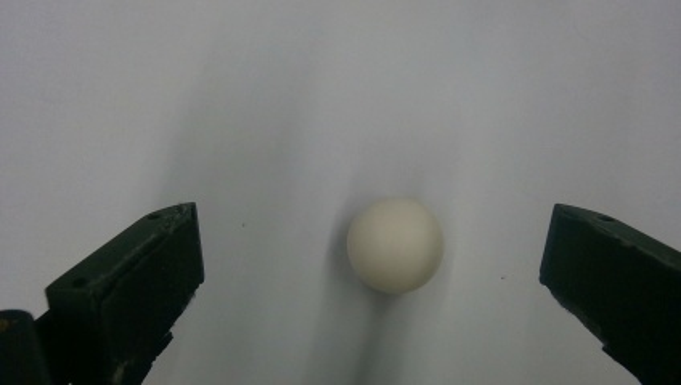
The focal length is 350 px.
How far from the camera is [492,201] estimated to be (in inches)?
6.66

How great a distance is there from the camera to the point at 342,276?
0.553 ft

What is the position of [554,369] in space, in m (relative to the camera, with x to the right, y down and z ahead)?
(0.095, 0.078, 0.153)

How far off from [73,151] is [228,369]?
147mm

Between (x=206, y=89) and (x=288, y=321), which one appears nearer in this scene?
(x=288, y=321)

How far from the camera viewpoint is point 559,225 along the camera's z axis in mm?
82

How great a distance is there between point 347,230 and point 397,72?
0.289 ft

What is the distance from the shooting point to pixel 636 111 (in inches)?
6.75

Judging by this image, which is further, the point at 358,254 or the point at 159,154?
the point at 159,154

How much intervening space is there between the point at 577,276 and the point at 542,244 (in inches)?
3.75

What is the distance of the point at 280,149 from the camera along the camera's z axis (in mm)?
184

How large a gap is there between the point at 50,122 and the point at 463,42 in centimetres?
23.6

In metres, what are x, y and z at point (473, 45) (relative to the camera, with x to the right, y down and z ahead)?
(0.071, -0.079, 0.186)

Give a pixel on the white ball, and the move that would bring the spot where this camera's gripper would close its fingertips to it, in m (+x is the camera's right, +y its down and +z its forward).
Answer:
(394, 244), offset (0.011, 0.012, 0.018)

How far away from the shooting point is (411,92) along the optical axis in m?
0.184

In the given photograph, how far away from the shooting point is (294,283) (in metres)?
0.170

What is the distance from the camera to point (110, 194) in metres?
0.187

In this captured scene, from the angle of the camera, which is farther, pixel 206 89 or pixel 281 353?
pixel 206 89
